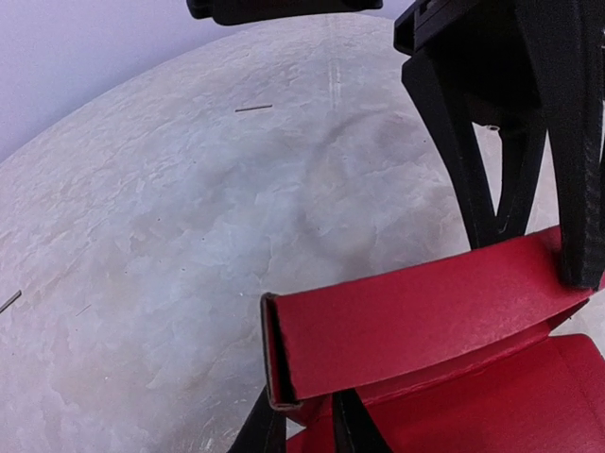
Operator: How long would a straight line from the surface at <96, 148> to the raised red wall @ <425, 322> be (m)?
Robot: ~0.343 m
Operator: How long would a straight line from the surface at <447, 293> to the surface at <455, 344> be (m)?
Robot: ~0.013 m
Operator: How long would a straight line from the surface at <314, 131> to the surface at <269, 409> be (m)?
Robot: ~0.222 m
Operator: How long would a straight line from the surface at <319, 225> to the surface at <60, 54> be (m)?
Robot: ~0.462 m
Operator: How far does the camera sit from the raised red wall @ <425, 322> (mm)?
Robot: Roughly 71 mm from the viewpoint.
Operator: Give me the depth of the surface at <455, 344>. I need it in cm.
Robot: Roughly 6.7 cm from the viewpoint.
